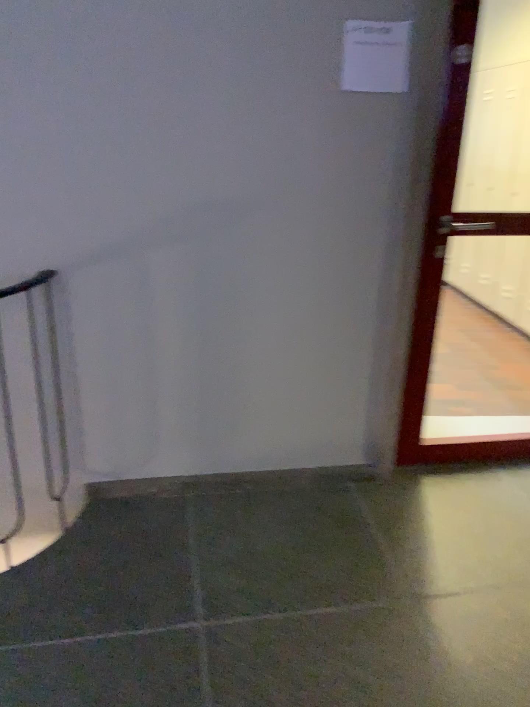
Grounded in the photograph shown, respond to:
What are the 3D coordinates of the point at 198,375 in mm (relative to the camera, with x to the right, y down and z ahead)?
(-248, 113, 2227)

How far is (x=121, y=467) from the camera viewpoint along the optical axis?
2318 millimetres

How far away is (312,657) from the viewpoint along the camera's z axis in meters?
1.63

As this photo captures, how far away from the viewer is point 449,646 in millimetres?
1680

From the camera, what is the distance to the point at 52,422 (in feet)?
7.20

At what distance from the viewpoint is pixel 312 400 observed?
234 centimetres

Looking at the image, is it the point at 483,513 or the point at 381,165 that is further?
the point at 483,513

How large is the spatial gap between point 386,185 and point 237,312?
0.70 metres

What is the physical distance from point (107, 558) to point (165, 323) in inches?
32.7

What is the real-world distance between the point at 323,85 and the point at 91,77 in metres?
0.74

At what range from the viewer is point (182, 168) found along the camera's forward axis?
1953 mm

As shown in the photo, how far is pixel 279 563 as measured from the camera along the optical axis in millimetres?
1978

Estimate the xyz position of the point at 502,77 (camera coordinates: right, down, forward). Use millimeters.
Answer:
(1722, -1937, 4230)

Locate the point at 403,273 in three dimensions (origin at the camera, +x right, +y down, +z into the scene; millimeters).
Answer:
(528, -275, 2225)

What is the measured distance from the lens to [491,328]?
4375 millimetres

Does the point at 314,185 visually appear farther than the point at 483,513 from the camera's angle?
No

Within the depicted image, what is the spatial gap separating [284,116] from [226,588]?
5.07 feet

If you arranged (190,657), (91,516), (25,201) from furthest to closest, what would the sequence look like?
(91,516), (25,201), (190,657)

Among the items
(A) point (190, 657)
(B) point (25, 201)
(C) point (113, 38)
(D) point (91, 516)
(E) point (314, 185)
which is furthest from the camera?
(D) point (91, 516)

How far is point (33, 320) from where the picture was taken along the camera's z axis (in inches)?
80.7

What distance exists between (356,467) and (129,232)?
4.35 feet

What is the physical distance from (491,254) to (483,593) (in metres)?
3.19

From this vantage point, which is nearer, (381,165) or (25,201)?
(25,201)
